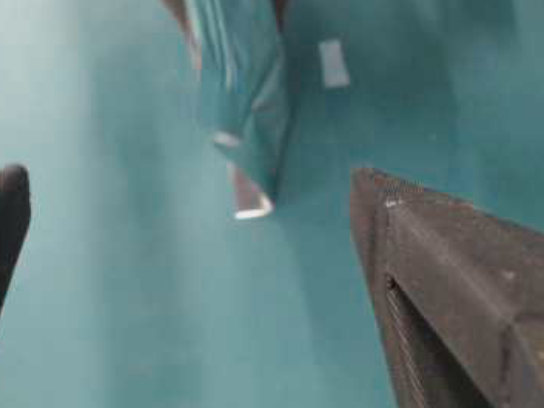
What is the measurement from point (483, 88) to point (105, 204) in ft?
0.478

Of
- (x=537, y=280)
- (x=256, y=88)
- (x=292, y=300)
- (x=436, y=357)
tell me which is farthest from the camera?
(x=292, y=300)

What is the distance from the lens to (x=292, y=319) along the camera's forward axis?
0.354 m

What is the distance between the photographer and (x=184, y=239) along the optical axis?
14.16 inches

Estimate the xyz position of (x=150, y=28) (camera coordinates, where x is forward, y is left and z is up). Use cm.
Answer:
(37.8, 4.6, 6.7)

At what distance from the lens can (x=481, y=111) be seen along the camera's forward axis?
37.4 centimetres

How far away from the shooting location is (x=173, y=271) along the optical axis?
0.357 metres

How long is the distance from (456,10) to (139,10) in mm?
121

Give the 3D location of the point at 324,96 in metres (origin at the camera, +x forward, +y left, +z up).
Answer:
(0.373, -0.019, 0.040)

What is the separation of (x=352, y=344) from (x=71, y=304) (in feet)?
0.326

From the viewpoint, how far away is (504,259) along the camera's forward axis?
0.353 ft

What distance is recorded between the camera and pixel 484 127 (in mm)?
372

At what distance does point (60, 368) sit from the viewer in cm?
34.8

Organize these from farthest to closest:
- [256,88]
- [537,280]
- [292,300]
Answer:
[292,300]
[256,88]
[537,280]

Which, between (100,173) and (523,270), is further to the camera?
(100,173)

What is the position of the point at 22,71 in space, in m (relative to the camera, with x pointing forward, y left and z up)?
(0.372, 0.094, 0.050)

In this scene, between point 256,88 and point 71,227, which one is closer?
point 256,88

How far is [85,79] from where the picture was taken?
14.66 inches

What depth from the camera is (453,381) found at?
12.5 cm

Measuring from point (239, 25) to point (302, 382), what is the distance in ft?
0.485

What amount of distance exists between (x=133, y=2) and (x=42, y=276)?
11.0 cm

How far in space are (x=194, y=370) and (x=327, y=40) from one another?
132 mm
